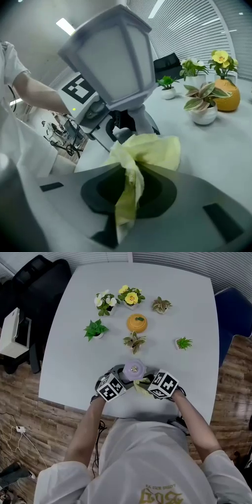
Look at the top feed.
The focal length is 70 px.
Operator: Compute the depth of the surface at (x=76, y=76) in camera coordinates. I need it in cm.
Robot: The depth is 11.2 centimeters.
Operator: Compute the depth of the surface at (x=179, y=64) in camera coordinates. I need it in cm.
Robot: The depth is 54.2 centimeters.
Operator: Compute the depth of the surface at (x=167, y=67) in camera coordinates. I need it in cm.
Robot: The depth is 67.3 centimeters.
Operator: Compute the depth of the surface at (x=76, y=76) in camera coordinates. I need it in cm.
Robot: The depth is 11.2 centimeters.
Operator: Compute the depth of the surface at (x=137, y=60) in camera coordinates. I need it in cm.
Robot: The depth is 3.4 centimeters.
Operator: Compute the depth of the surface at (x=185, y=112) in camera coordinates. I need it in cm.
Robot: The depth is 17.1 centimeters.
